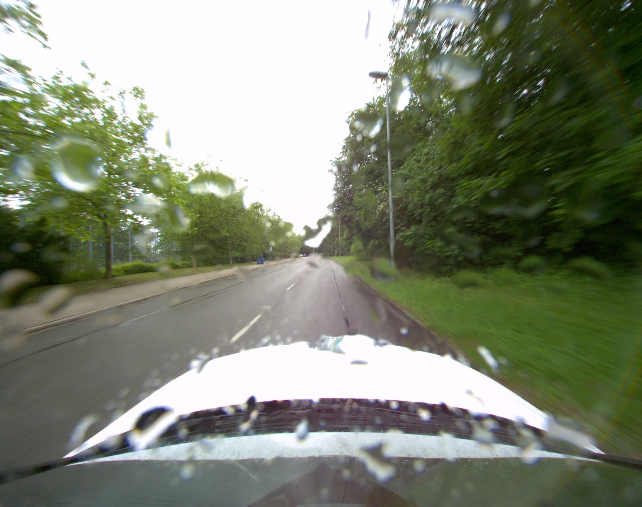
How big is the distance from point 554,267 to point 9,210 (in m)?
18.2

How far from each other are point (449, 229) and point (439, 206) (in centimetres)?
93

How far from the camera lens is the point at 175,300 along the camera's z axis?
855 cm

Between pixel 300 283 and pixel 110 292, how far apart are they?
27.2 feet

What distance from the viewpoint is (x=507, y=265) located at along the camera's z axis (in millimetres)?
7515

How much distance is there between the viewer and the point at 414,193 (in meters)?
10.00

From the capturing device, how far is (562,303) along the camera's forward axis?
4363mm

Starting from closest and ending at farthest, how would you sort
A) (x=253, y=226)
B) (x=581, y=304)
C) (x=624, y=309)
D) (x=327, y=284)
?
1. (x=624, y=309)
2. (x=581, y=304)
3. (x=327, y=284)
4. (x=253, y=226)

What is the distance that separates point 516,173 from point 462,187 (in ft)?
4.92

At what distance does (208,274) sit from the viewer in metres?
19.6

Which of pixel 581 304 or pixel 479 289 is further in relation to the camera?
pixel 479 289

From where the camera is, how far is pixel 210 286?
1237 centimetres

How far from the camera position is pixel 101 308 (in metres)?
7.55

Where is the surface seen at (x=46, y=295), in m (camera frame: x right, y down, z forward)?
(-10.90, 1.67, 9.37)

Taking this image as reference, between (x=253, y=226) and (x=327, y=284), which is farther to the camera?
(x=253, y=226)

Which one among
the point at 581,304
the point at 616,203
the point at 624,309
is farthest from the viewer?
the point at 616,203

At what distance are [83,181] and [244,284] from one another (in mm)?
7350

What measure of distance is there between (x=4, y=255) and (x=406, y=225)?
1780 centimetres

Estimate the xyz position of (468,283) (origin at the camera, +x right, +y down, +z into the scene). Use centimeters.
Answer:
(436, 95, 730)

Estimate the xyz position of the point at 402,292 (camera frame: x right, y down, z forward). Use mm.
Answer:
(2284, 1180, 7095)

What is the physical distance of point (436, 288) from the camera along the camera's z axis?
696cm

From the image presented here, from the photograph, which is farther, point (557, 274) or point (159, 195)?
point (159, 195)

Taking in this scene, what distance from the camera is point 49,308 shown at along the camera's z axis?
7375 millimetres
